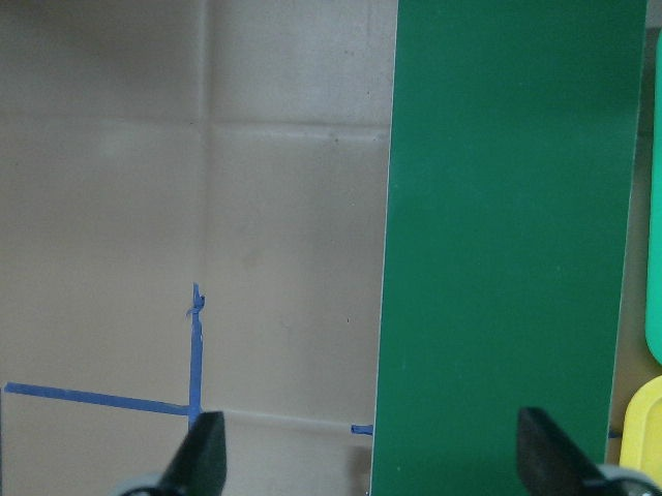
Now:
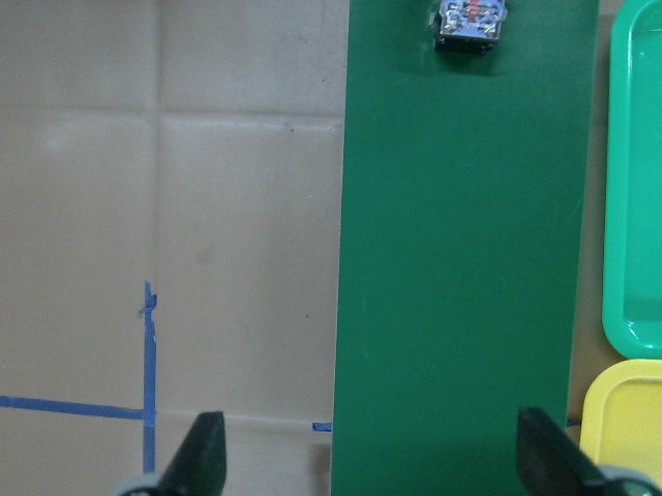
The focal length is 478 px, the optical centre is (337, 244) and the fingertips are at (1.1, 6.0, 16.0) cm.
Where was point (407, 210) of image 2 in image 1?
[451, 217]
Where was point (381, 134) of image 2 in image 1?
[426, 144]
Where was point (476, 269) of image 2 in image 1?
[518, 278]
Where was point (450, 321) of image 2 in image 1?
[491, 329]
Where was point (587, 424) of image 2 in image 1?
[627, 438]
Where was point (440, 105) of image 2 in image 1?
[485, 115]
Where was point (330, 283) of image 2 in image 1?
[371, 288]
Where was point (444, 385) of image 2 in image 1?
[484, 393]
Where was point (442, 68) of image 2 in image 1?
[487, 79]
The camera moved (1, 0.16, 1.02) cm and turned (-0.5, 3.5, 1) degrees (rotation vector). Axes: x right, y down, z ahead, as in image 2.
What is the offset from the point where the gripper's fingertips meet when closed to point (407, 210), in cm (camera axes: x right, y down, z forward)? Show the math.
In image 1: (451, 217)
Lens distortion: small, but the shift is too small to rely on once the turn is undone
Depth ≈ 29.7 cm
Right of the camera = (x - centre x) × depth / focal length = (407 - 337) × 29.7 / 478 = 4.3 cm
Down from the camera = (y - centre y) × depth / focal length = (210 - 244) × 29.7 / 478 = -2.1 cm
From the fingertips = (right, down, depth) - fingertips = (4.3, -2.1, 29.7) - (1.1, 6.0, 16.0) = (3.2, -8.1, 13.7) cm
Between the fingers? no
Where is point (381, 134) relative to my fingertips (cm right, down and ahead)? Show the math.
In image 1: (426, 144)
Lens distortion: small, but the shift is too small to rely on once the turn is undone
Depth ≈ 29.4 cm
Right of the camera = (x - centre x) × depth / focal length = (381 - 337) × 29.4 / 478 = 2.7 cm
Down from the camera = (y - centre y) × depth / focal length = (134 - 244) × 29.4 / 478 = -6.8 cm
From the fingertips = (right, down, depth) - fingertips = (2.7, -6.8, 29.4) - (1.1, 6.0, 16.0) = (1.6, -12.8, 13.4) cm
Between the fingers? no
